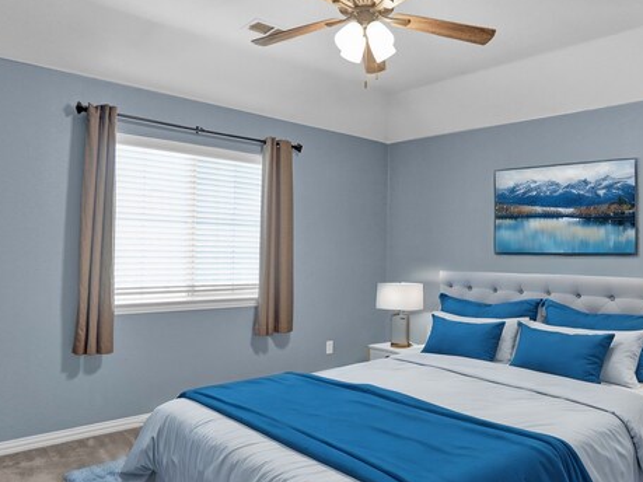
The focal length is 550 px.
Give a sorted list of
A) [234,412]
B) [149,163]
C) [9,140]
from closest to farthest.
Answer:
[234,412] → [9,140] → [149,163]

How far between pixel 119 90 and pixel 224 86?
831mm

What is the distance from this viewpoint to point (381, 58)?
2843 millimetres

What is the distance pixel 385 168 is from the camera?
18.5 ft

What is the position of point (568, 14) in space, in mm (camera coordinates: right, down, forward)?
(1605, -1472, 3531)

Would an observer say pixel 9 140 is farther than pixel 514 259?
No

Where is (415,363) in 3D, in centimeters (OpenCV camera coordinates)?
(65, 84, 376)

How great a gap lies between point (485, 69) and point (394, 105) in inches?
42.6

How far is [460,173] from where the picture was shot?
16.2 feet

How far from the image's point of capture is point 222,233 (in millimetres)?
4472

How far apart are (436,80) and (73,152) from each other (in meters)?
3.11

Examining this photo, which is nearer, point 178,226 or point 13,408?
point 13,408

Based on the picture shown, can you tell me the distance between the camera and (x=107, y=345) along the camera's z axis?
3.72 metres

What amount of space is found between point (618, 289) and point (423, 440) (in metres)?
2.35

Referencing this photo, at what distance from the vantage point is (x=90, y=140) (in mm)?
3646

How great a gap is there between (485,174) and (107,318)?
3.25m

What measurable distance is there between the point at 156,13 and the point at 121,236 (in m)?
1.55

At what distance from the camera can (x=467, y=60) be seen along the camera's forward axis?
4.42 meters

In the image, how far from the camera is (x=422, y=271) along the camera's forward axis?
17.2ft

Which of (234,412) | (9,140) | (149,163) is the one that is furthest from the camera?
(149,163)

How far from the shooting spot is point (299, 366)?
195 inches

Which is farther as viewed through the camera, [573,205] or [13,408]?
[573,205]

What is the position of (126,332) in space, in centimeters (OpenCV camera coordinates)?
(-139, 66, 393)
